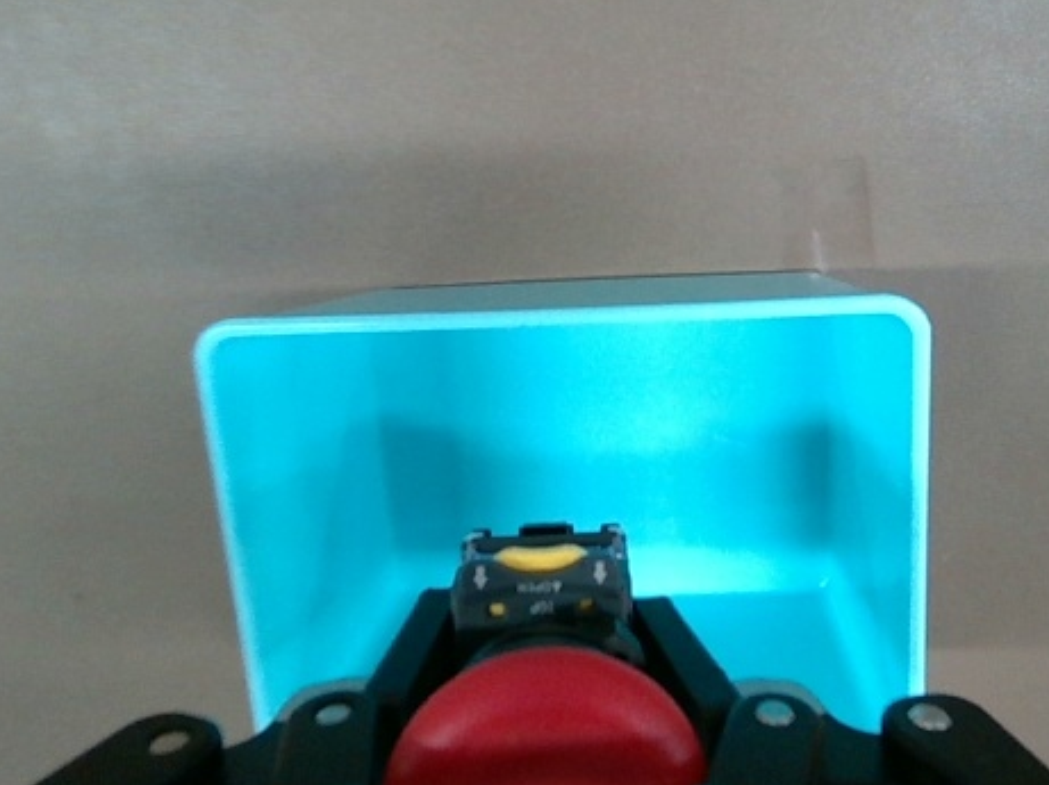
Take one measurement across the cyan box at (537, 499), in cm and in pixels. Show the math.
Real size ≈ 14.2 cm
Edges: (216, 497), (923, 502)
Size in pixels = √((923 − 216)² + (502 − 497)²) = 707 px
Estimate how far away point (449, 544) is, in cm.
25.6
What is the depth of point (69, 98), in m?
0.240
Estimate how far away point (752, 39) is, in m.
0.222
